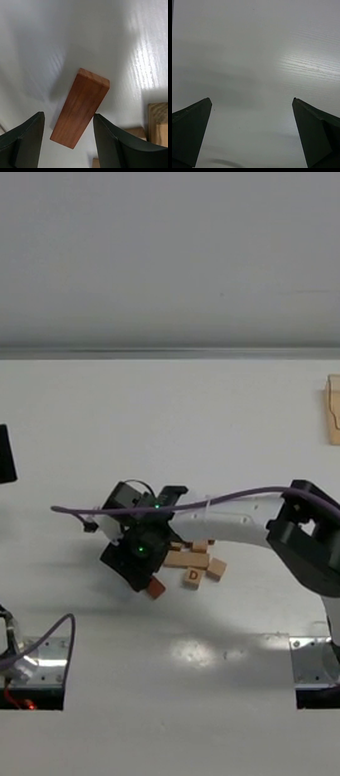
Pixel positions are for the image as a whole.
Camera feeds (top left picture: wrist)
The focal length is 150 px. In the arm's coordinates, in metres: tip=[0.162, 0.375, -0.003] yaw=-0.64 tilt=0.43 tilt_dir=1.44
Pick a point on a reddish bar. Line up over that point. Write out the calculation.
Reddish bar: pixel (80, 107)
Going straight down, the gripper lands at: (67, 115)
Gap right in the image ≈ 0.013 m
Gap up in the image ≈ 0.016 m
Image right, in the arm's axes = (cos(yaw), sin(yaw)) = (cos(-0.64), sin(-0.64)) = (0.802, -0.597)
Image up, in the arm's axes = (-sin(yaw), cos(yaw)) = (0.597, 0.802)
Move = gap right · image right + gap up · image up = 0.013 · (0.802, -0.597) + 0.016 · (0.597, 0.802) = (0.020, 0.005) m
Goal = tip + move = (0.162, 0.375) + (0.020, 0.005) = (0.182, 0.380) m
Length of the move = √(0.020² + 0.005²) = 0.021 m
Lined up to begin with (within 0.02 m)? 0.021 ≥ 0.02, so no
